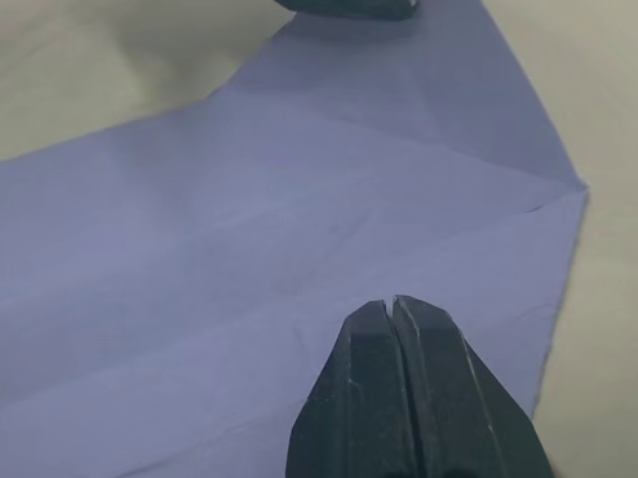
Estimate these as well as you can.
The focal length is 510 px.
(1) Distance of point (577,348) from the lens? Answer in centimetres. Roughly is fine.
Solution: approximately 9 centimetres
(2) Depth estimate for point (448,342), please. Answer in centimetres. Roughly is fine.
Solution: approximately 7 centimetres
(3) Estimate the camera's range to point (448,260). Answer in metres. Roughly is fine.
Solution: approximately 0.11 metres
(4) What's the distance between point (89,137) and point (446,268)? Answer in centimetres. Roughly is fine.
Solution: approximately 12 centimetres
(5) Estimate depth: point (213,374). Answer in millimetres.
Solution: approximately 100 millimetres
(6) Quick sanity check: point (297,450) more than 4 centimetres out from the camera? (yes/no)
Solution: yes
